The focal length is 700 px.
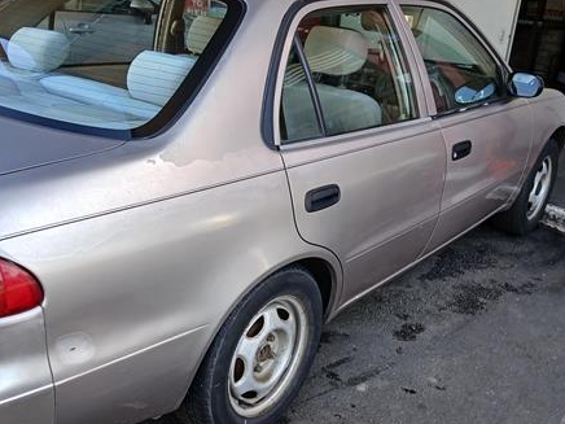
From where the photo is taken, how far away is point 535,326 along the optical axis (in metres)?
3.73

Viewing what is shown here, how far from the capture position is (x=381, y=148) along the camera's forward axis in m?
2.86

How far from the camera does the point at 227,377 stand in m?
2.35

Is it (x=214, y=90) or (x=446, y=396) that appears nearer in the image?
(x=214, y=90)

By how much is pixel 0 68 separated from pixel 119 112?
673 mm

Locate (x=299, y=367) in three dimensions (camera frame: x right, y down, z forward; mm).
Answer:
(69, 616, 2778)

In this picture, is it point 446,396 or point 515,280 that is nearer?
point 446,396

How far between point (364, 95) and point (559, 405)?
5.14 feet

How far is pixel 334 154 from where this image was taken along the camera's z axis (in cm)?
261

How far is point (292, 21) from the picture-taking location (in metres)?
2.56

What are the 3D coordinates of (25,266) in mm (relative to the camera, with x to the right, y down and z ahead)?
(-623, 132, 1682)

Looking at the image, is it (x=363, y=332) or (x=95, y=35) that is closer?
(x=95, y=35)

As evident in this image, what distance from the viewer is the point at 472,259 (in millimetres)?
4507

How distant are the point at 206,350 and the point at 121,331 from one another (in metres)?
0.38

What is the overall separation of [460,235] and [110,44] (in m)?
2.22

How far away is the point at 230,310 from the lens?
2.21 m

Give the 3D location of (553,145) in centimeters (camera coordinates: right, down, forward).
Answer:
(181, -44, 478)

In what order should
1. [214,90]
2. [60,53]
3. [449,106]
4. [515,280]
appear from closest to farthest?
[214,90]
[60,53]
[449,106]
[515,280]

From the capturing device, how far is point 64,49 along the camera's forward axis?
2.75 m

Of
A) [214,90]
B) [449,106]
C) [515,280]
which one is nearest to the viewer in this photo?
[214,90]

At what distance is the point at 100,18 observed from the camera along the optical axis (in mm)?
2867

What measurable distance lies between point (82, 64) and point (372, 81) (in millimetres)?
1223

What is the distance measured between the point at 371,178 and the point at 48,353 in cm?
147
